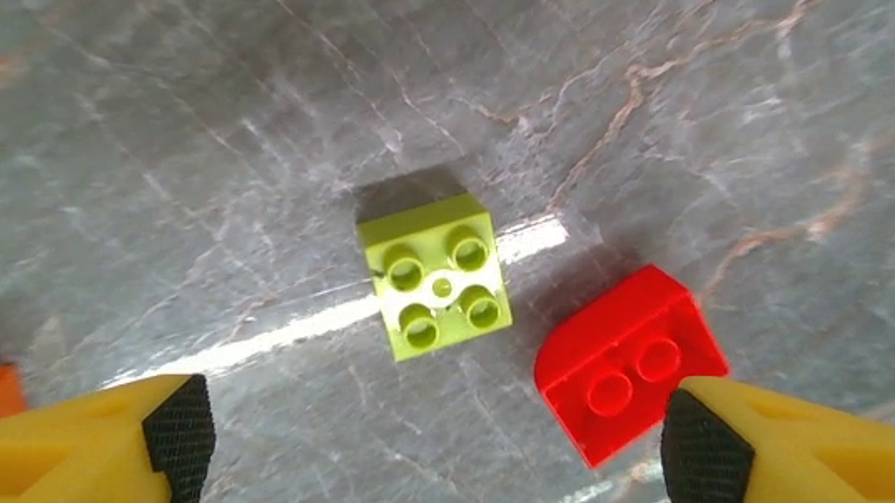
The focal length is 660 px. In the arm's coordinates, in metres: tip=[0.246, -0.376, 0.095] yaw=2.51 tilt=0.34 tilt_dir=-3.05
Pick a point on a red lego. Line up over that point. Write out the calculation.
Red lego: pixel (610, 366)
Spot straight below the gripper: (369, 252)
Offset right in the image ≈ 0.063 m
Offset up in the image ≈ -0.038 m
Image right, in the arm's axes = (cos(yaw), sin(yaw)) = (cos(2.51), sin(2.51)) = (-0.807, 0.590)
Image up, in the arm's axes = (-sin(yaw), cos(yaw)) = (-0.590, -0.807)
Move = offset right × image right + offset up × image up = 0.063 × (-0.807, 0.590) + (-0.038) × (-0.590, -0.807) = (-0.028, 0.068) m
New position = tip + move = (0.246, -0.376) + (-0.028, 0.068) = (0.218, -0.308) m
Distance to move = √((-0.028)² + 0.068²) = 0.074 m
Lined up to begin with (within 0.02 m)? 0.074 ≥ 0.02, so no
